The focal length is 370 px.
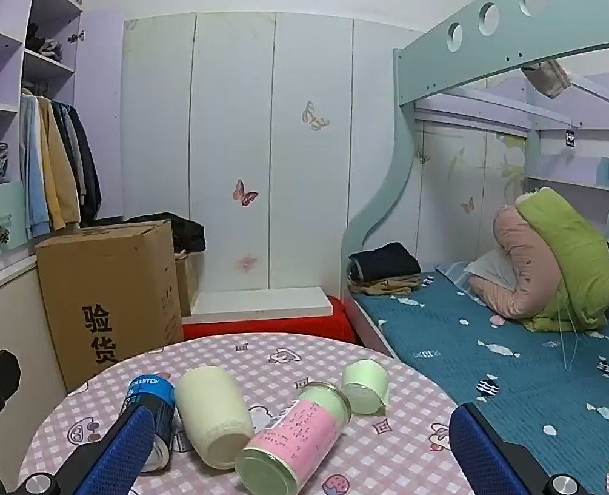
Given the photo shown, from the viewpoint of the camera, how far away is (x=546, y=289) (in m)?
1.277

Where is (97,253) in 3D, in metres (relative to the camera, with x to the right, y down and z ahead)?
(-0.661, 0.000, 1.067)

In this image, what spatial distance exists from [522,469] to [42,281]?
138.4 centimetres

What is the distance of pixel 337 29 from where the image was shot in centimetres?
171.4

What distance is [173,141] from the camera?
1.726 m

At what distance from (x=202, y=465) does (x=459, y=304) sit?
150.0 cm

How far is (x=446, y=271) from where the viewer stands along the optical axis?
6.531 feet

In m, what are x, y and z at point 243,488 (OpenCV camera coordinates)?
(-0.062, 0.239, 0.314)

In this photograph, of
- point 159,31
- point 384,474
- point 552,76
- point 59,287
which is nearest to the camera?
point 384,474

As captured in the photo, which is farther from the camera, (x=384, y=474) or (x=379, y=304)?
(x=379, y=304)

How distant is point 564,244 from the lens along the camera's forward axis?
1.292 meters

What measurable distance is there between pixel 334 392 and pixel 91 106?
71.10 inches

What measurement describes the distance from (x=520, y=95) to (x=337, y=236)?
1.455 m

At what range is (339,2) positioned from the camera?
1685 mm

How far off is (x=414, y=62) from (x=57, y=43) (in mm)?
1673

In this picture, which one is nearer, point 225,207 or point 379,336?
point 379,336

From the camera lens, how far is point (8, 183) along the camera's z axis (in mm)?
1003

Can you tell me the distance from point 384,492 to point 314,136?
1716mm

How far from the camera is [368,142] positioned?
186.3 centimetres

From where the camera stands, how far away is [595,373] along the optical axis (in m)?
0.938

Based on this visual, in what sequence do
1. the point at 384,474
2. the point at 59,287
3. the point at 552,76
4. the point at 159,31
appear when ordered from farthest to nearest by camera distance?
the point at 159,31, the point at 59,287, the point at 552,76, the point at 384,474

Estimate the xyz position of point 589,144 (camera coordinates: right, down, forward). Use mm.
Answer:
(1461, -600, 1466)
